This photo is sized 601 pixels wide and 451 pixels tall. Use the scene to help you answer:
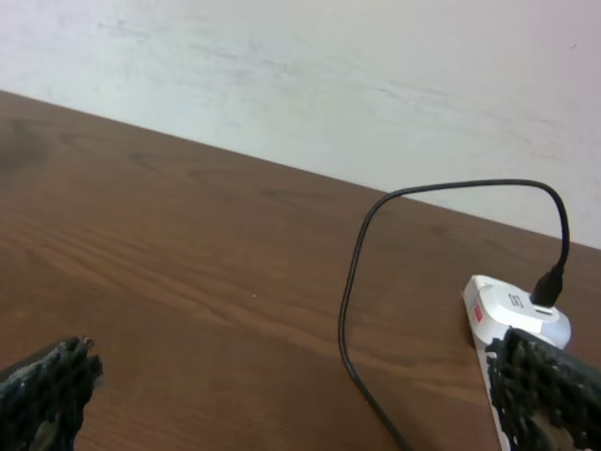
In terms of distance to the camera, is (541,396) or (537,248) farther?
(537,248)

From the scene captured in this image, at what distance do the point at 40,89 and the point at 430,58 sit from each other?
604mm

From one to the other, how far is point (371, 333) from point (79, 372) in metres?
0.29

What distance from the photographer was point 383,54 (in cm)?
53.0

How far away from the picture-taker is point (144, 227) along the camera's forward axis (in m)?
0.42

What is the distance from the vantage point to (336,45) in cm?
53.5

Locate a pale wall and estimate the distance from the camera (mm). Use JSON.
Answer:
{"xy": [363, 88], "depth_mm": 554}

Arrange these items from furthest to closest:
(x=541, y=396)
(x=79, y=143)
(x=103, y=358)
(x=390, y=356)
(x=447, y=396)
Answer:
1. (x=79, y=143)
2. (x=390, y=356)
3. (x=447, y=396)
4. (x=103, y=358)
5. (x=541, y=396)

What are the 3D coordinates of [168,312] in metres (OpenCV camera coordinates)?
(-0.108, 0.071, 0.327)

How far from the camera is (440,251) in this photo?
19.10 inches

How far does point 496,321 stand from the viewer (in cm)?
32.8

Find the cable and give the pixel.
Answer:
(353, 268)

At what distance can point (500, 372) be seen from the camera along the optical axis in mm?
94

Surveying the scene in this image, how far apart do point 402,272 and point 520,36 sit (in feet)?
1.06

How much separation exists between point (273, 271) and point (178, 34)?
38.4 centimetres

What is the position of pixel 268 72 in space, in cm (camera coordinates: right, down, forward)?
(-4.5, -21.5, 56.5)

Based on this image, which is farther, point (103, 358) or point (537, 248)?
point (537, 248)

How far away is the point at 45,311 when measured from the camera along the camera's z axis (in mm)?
306

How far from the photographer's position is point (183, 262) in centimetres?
38.6
